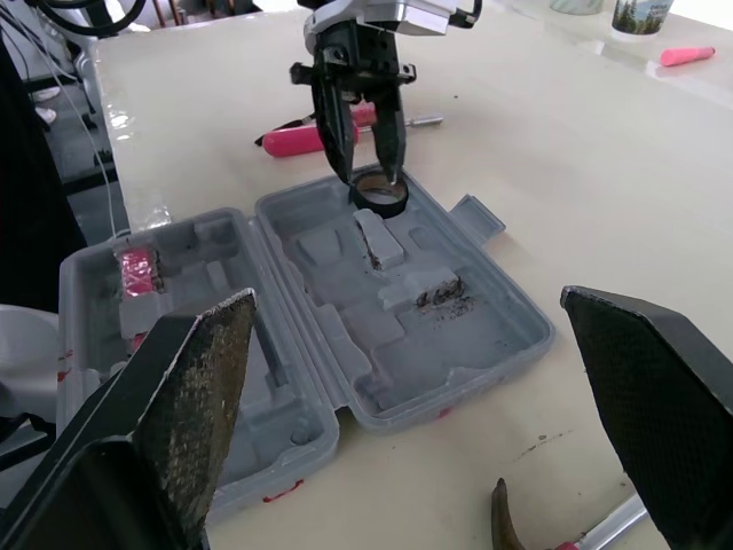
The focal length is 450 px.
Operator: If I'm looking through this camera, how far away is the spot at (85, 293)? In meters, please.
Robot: ~0.285 m
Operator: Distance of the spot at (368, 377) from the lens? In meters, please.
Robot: ~0.229 m
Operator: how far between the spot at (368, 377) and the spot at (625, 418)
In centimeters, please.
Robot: ~15.9 cm
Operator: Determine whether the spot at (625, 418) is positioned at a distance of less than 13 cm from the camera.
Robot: yes
